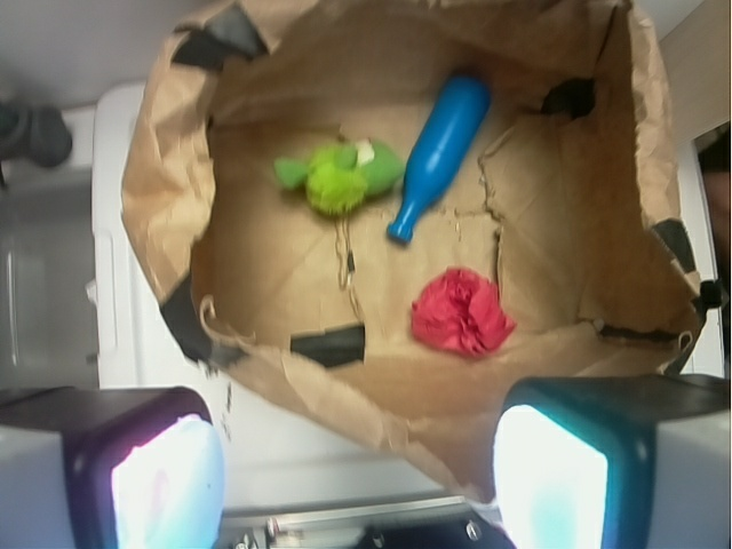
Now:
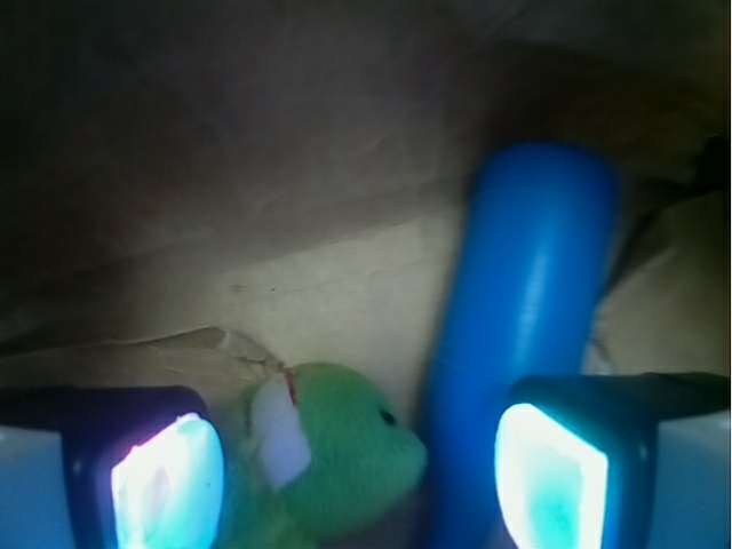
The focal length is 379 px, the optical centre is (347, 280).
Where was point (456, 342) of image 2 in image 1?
[420, 143]
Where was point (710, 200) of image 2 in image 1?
[548, 118]
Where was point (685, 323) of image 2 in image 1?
[523, 167]
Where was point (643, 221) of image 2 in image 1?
[514, 122]
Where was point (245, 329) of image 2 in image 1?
[341, 133]
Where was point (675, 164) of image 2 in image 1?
[534, 99]
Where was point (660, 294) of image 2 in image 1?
[514, 154]
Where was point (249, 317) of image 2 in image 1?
[344, 129]
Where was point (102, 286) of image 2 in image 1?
[290, 104]
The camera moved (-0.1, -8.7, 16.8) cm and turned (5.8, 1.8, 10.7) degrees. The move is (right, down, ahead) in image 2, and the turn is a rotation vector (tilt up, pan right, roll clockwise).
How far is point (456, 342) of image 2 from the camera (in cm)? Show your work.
In image 1: (420, 143)
Lens distortion: small
Corrected for the turn = (420, 143) rotated by (-5.8, -1.8, -10.7) degrees = (383, 176)
Shift in y = 176 − 342 = -166 px
Pixels from centre = 176 − 280 = -104 px
Depth = (focal length × move down − pixels from centre × move ahead) / shift = (379 × (-8.7) − (-104) × 16.8) / (-166) = (-3297.3 − (-1747.2)) / (-166) = -1550.1 / (-166) = 9.3 cm
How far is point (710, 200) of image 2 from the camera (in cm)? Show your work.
In image 1: (548, 118)
Lens distortion: too large to triangulate
Estimated depth ≈ 10.6 cm
